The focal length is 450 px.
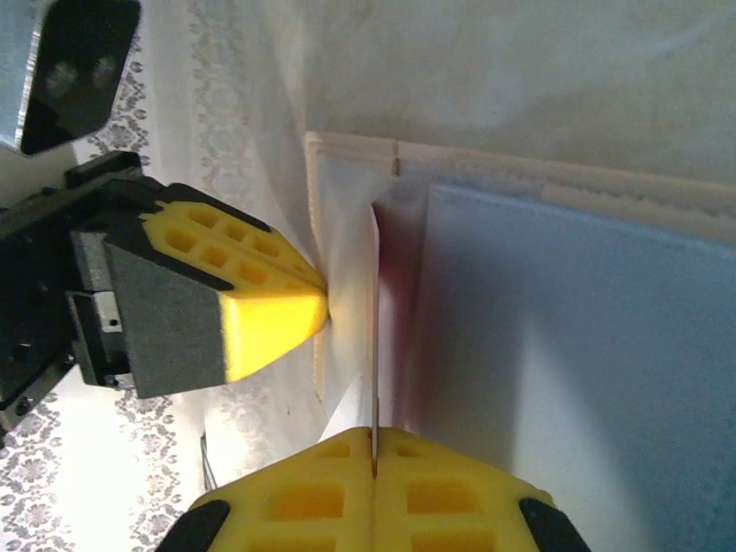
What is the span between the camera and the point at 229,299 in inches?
5.12

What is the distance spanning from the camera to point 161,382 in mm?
146

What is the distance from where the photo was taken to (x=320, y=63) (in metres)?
0.16

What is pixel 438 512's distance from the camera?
0.234ft

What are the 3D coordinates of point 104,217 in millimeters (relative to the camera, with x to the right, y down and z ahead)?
(-81, -19, 137)

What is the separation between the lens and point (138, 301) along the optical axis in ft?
0.43

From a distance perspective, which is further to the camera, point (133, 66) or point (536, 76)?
point (133, 66)

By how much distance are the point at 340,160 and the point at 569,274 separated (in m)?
0.09

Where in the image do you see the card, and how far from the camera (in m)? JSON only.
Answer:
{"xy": [375, 322], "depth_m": 0.118}

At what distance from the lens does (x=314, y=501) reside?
71mm

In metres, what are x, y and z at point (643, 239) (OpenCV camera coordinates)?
(0.039, -0.006, 0.063)

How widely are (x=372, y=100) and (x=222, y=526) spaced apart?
0.363 feet

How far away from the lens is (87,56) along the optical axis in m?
0.12

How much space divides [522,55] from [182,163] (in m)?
0.55

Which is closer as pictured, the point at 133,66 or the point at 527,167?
the point at 527,167

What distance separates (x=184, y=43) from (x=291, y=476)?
1.631 feet

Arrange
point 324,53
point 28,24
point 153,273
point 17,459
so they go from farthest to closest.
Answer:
point 17,459
point 324,53
point 153,273
point 28,24

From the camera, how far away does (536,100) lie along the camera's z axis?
0.255 feet
